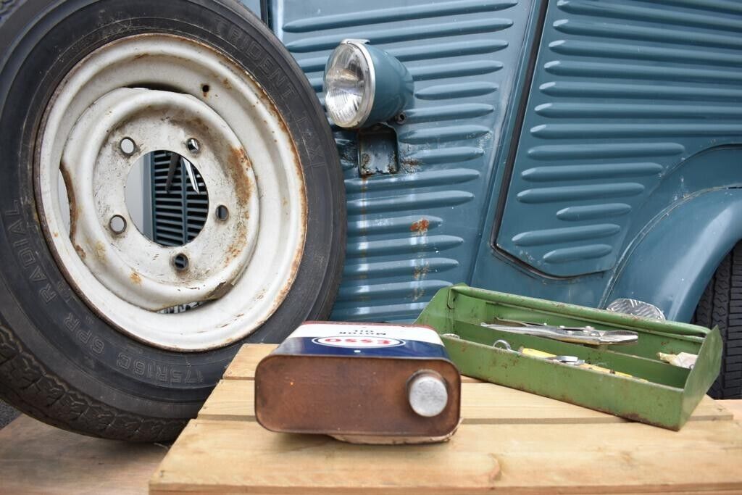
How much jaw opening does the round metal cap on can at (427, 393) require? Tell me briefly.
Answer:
Roughly 4.1 cm.
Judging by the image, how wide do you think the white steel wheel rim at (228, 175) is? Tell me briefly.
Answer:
Looks like 46.6 cm.
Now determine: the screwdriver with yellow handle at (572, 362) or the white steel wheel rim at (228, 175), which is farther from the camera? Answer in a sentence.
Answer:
I think the white steel wheel rim.
